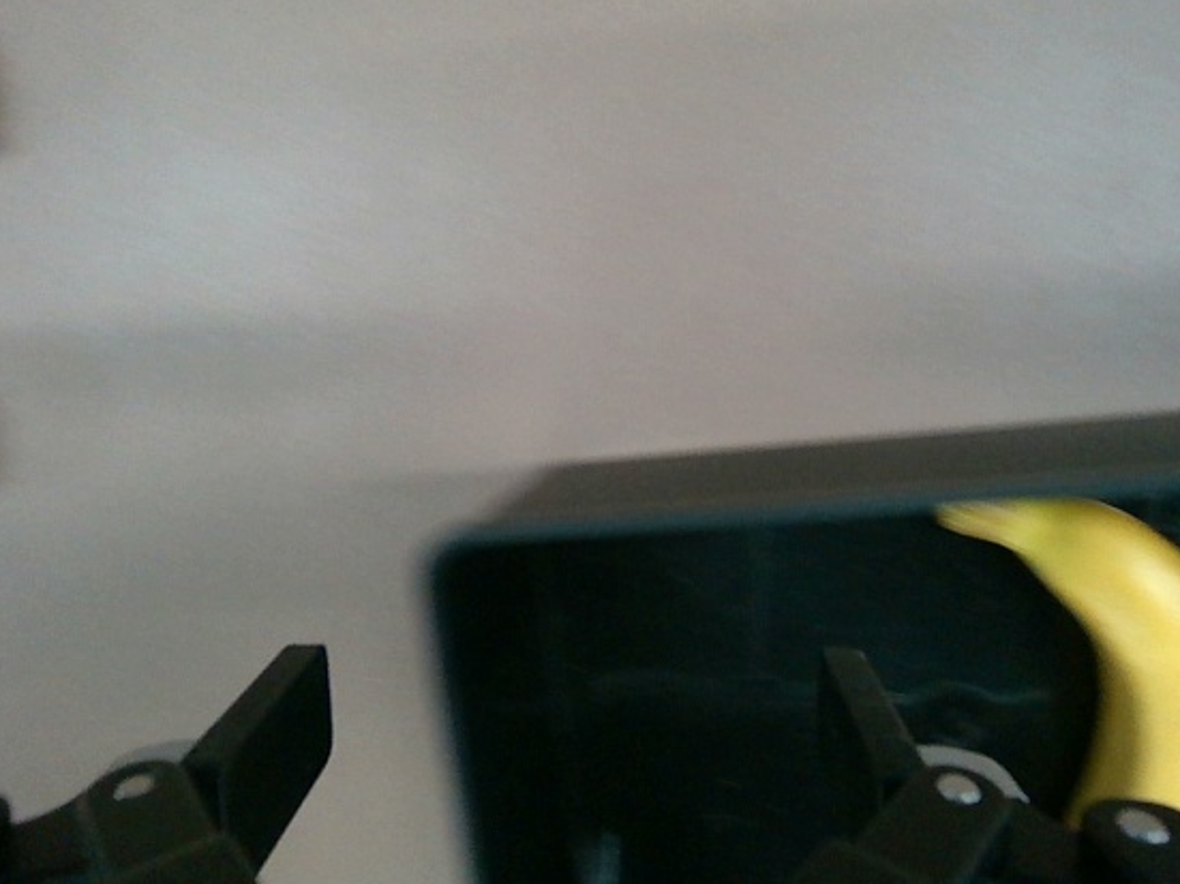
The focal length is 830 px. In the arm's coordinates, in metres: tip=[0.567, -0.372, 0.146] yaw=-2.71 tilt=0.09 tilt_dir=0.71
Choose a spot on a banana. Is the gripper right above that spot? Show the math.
Banana: at (1172, 743)
Where the gripper would land: (632, 501)
Offset right in the image ≈ 0.178 m
Offset up in the image ≈ -0.072 m
Image right, in the arm's axes = (cos(yaw), sin(yaw)) = (cos(-2.71), sin(-2.71)) = (-0.908, -0.418)
Image up, in the arm's axes = (-sin(yaw), cos(yaw)) = (0.418, -0.908)
Move = offset right · image right + offset up · image up = 0.178 · (-0.908, -0.418) + (-0.072) · (0.418, -0.908) = (-0.192, -0.009) m
Goal = tip + move = (0.567, -0.372) + (-0.192, -0.009) = (0.375, -0.381) m
Length of the move = √((-0.192)² + (-0.009)²) = 0.192 m
Lined up (within 0.02 m)? 0.192 ≥ 0.02, so no
